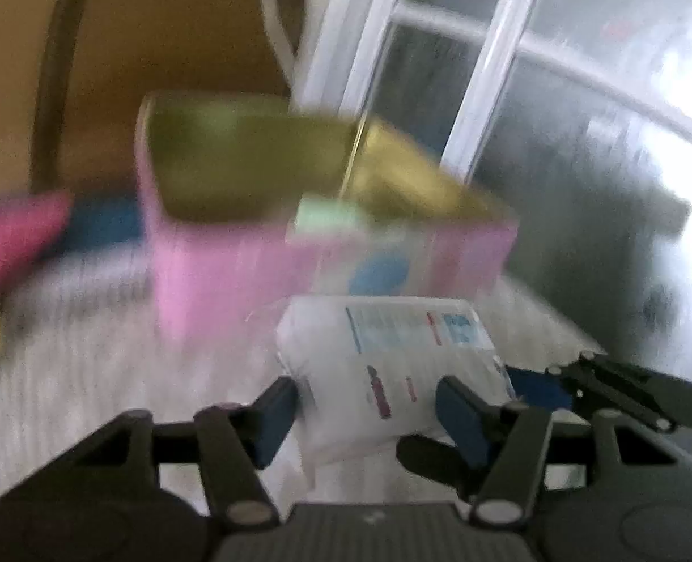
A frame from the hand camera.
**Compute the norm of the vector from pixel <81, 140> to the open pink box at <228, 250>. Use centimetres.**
About 32.4 centimetres.

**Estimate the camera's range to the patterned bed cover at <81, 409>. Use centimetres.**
About 18.3 centimetres.

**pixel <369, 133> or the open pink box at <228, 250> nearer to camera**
The open pink box at <228, 250>.

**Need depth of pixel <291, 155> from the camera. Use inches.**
About 20.5 inches.

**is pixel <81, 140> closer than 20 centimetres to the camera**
Nope.

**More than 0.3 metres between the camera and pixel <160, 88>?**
Yep.

